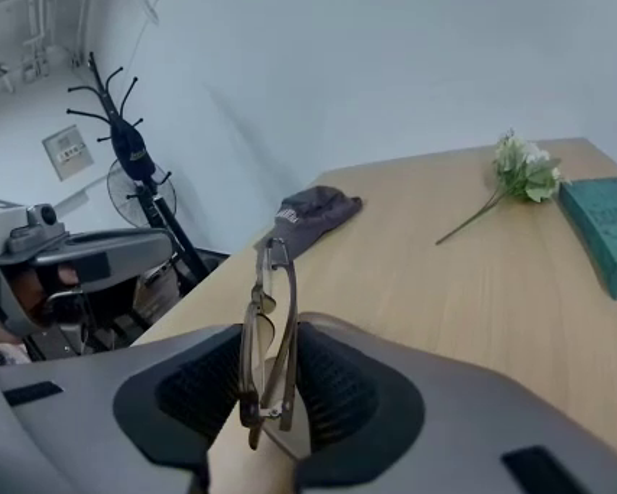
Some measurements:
Pixel column 441, row 347 sits 25.6 centimetres from the camera.
Pixel column 263, row 146 sits 119.8 centimetres from the camera.
Pixel column 408, row 152 sits 84.4 centimetres from the camera.
Pixel column 187, row 202 sits 212.6 centimetres from the camera.
Pixel column 181, row 101 sits 126.9 centimetres from the camera.
